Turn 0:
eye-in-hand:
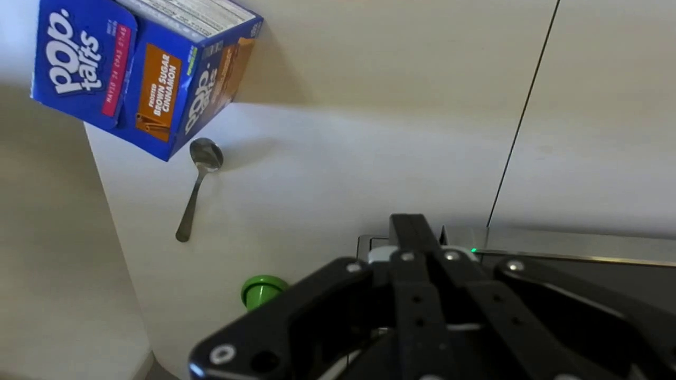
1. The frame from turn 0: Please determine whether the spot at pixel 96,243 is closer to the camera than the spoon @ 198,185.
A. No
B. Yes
A. No
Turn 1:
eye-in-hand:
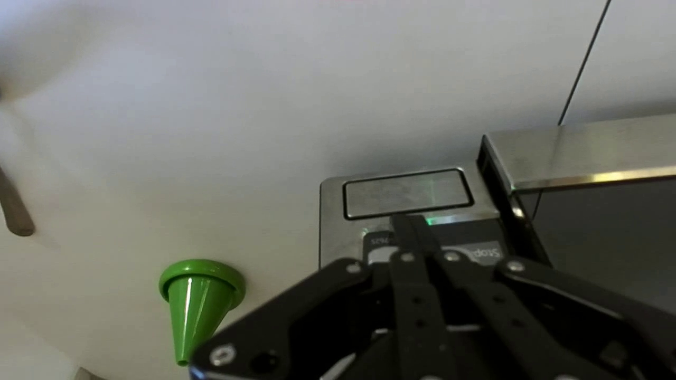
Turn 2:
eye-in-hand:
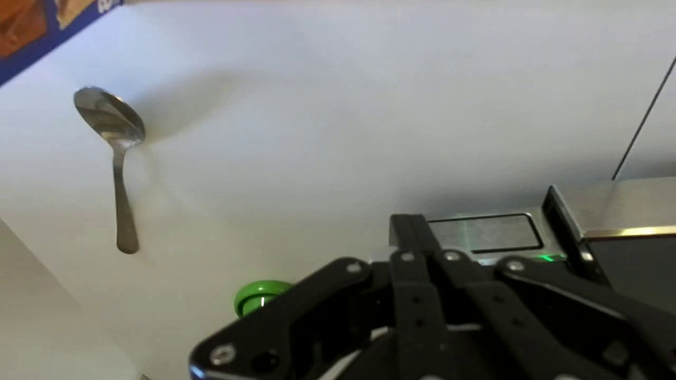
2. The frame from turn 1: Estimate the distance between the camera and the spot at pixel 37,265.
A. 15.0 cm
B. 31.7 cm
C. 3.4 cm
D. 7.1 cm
B. 31.7 cm
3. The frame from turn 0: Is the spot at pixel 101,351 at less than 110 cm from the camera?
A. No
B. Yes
B. Yes
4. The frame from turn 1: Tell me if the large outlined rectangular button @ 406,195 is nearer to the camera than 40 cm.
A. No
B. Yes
B. Yes
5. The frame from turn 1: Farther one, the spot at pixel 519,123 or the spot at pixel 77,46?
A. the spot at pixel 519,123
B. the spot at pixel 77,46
A. the spot at pixel 519,123
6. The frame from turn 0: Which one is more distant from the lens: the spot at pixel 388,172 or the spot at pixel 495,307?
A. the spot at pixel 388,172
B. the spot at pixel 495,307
A. the spot at pixel 388,172
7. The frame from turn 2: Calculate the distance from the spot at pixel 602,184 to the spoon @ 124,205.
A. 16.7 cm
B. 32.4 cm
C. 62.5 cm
B. 32.4 cm
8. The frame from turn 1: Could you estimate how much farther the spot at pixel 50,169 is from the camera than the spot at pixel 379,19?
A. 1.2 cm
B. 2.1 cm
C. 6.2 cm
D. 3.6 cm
C. 6.2 cm
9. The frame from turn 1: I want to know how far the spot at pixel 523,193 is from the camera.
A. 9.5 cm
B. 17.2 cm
B. 17.2 cm
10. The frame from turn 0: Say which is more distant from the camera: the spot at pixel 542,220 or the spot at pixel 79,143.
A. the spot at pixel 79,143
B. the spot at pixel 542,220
A. the spot at pixel 79,143
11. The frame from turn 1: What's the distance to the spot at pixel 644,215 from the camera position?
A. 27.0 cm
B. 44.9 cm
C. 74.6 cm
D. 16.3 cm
D. 16.3 cm
